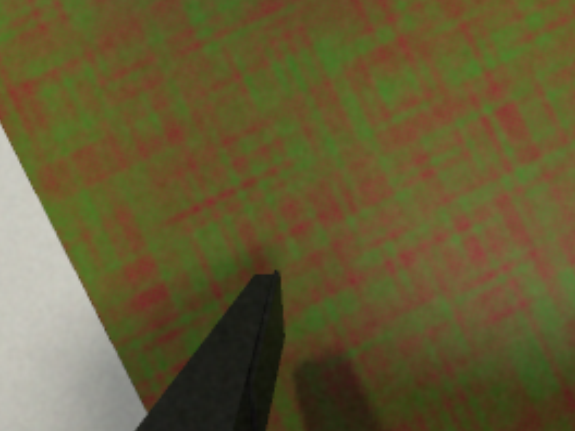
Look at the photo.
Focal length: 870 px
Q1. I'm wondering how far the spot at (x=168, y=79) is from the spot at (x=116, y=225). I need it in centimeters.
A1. 3.0

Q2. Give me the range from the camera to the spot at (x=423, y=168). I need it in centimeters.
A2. 16.9

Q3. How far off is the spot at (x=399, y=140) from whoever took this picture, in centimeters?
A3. 16.9

